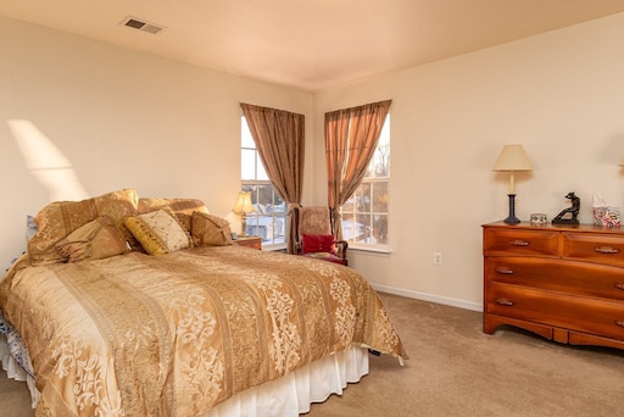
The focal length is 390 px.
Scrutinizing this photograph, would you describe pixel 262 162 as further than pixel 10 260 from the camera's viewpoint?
Yes

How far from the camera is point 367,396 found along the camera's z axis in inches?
92.3

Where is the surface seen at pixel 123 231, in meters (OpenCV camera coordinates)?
(-1.45, 0.17, 3.00)

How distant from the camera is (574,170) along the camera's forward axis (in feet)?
11.1

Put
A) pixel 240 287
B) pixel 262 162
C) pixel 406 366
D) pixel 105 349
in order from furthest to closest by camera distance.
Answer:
pixel 262 162
pixel 406 366
pixel 240 287
pixel 105 349

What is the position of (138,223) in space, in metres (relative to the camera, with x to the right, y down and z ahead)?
(-1.32, 0.11, 2.96)

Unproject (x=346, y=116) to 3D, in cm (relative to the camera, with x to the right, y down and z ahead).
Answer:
(44, -117, 494)

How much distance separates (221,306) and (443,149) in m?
3.16

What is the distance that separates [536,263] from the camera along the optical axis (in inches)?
123

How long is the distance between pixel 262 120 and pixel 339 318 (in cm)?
305

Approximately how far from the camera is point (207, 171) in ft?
14.0

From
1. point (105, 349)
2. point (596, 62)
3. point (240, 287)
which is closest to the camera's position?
point (105, 349)

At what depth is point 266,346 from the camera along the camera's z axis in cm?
194

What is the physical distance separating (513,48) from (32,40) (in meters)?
4.17

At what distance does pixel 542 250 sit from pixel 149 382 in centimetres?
291

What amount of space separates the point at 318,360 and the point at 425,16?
2.65 metres

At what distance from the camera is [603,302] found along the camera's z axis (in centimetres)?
282

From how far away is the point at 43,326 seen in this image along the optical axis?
5.70 feet

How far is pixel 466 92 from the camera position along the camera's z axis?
3.97m

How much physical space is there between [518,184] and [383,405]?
97.7 inches

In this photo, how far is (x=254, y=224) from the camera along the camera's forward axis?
15.9 ft

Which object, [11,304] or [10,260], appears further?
[10,260]

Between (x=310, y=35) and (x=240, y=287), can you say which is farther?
(x=310, y=35)
